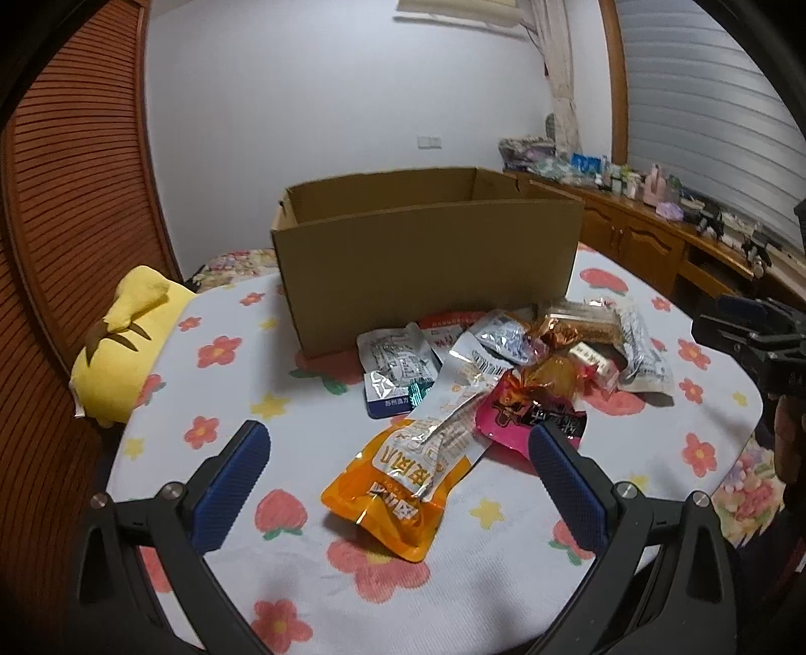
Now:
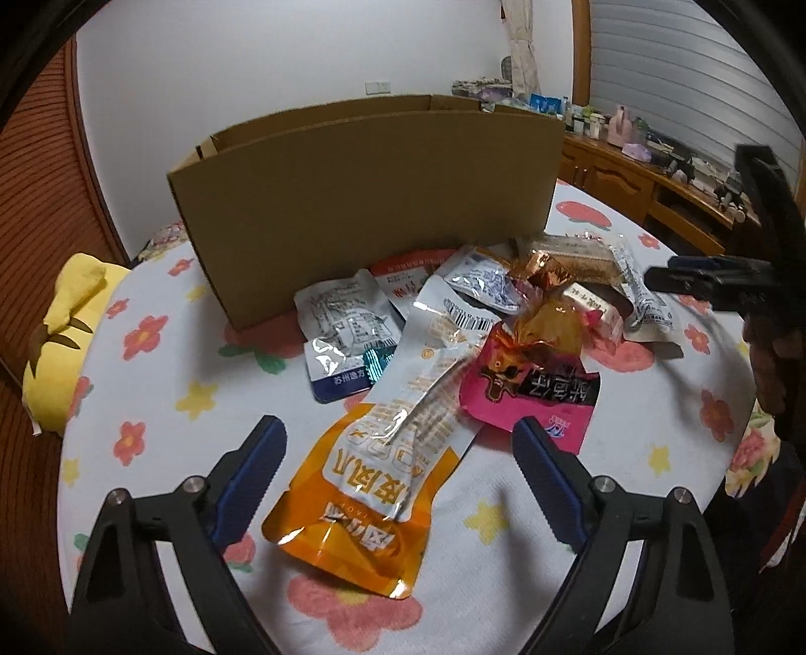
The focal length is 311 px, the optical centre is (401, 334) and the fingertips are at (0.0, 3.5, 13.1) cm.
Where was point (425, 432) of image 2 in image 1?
[449, 441]
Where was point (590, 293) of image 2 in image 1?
[592, 351]
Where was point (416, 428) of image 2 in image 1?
[443, 437]
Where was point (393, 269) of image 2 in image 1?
[436, 324]
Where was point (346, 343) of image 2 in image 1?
[397, 377]
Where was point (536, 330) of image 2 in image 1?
[538, 376]
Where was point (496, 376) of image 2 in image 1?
[505, 408]
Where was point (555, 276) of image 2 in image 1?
[562, 337]
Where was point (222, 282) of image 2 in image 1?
[303, 322]
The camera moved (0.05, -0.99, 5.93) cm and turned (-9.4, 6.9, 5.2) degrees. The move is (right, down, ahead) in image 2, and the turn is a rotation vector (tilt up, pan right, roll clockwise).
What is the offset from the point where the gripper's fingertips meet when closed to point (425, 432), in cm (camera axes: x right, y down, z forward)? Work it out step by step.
Same point in image 1: (449, 441)
Lens distortion: small
With the camera's turn undone = (449, 441) rotated by (9.4, -6.9, -5.2) degrees = (417, 383)
Parallax in y = 383 - 432 = -49 px
Pixels from centre = 383 - 334 = 49 px
Depth = (focal length * move down - pixels from centre * move ahead) / parallax = (311 * (-0.99) - 49 * 5.93) / (-49) = (-307.89 - 290.57) / (-49) = -598.46 / (-49) = 12.2 cm
Right of the camera: about 1.0 cm
Down from the camera: about 4.0 cm
Offset = (right, down, depth) - fingertips = (1.0, 4.0, 12.2) - (0.0, 3.5, 13.1) = (1.0, 0.5, -0.9) cm
Between the fingers? yes
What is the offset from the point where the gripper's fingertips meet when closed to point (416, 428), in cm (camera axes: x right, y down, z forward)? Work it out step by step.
Same point in image 1: (443, 437)
Lens distortion: small
With the camera's turn undone = (443, 437) rotated by (9.4, -6.9, -5.2) degrees = (411, 380)
Parallax in y = 380 - 428 = -48 px
Pixels from centre = 380 - 334 = 46 px
Depth = (focal length * move down - pixels from centre * move ahead) / parallax = (311 * (-0.99) - 46 * 5.93) / (-48) = (-307.89 - 272.78) / (-48) = -580.67 / (-48) = 12.1 cm
Right of the camera = (x - centre x) * depth / focal length = (416 - 401) * 12.1 / 311 = 0.6 cm
Down from the camera = (y - centre y) * depth / focal length = (428 - 334) * 12.1 / 311 = 3.7 cm
Offset = (right, down, depth) - fingertips = (0.6, 3.7, 12.1) - (0.0, 3.5, 13.1) = (0.6, 0.2, -1.0) cm
Between the fingers? yes
